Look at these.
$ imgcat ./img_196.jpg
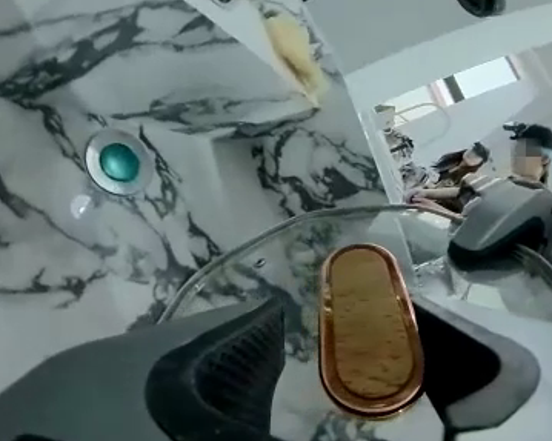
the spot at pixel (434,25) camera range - 27.2 centimeters
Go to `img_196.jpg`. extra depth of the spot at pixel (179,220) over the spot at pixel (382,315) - 13.5 centimeters
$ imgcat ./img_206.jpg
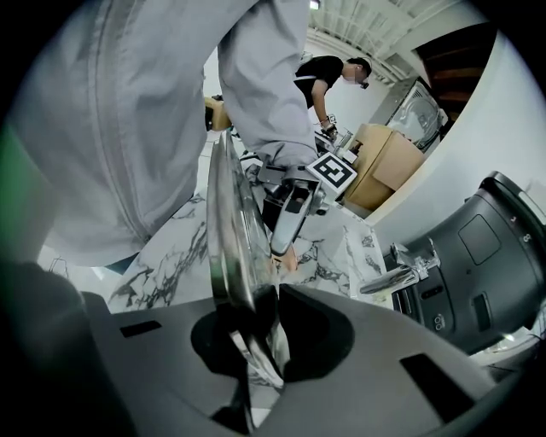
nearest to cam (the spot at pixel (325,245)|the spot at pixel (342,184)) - the spot at pixel (342,184)
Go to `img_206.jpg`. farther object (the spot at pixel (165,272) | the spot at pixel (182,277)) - the spot at pixel (182,277)
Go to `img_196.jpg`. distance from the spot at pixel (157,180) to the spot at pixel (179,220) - 4.2 centimeters
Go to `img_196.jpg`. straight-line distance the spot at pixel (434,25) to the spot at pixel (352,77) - 19.7 centimeters
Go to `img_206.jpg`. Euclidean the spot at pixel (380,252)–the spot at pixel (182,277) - 47.9 centimeters
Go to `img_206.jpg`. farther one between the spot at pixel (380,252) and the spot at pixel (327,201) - the spot at pixel (380,252)
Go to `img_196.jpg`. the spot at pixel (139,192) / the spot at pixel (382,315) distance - 20.7 centimeters
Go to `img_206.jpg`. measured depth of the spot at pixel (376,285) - 20.9 centimeters
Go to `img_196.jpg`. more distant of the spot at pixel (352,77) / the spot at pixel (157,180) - the spot at pixel (352,77)
